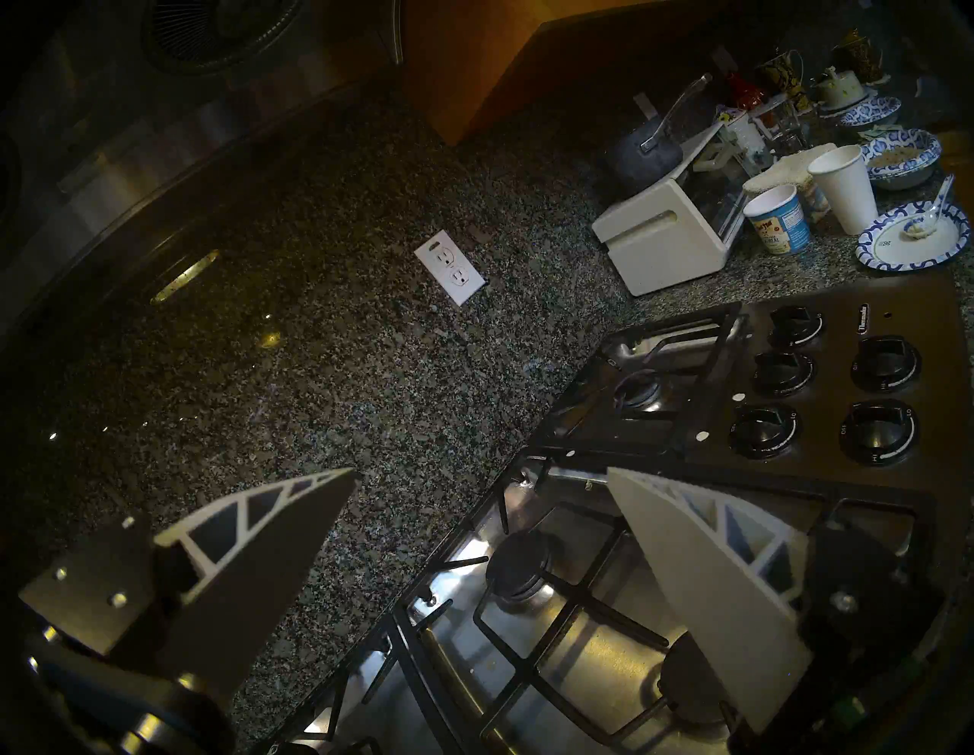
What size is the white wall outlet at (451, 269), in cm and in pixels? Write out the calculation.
Real size ≈ 11.1 cm
Edges: (428, 240), (471, 294)
Size in pixels = sqrt((471 - 428)^2 + (294 - 240)^2) = 69 px
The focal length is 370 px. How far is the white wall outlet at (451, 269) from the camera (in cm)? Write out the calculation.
Distance = focal length * real size / size in pixels = 370 * 11.1 / 69 = 59.5 cm
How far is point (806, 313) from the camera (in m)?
0.348
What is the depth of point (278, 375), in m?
0.475
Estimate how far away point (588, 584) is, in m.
0.300
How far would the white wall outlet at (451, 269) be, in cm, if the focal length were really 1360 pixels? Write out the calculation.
Distance = focal length * real size / size in pixels = 1360 * 11.1 / 69 = 218.8 cm
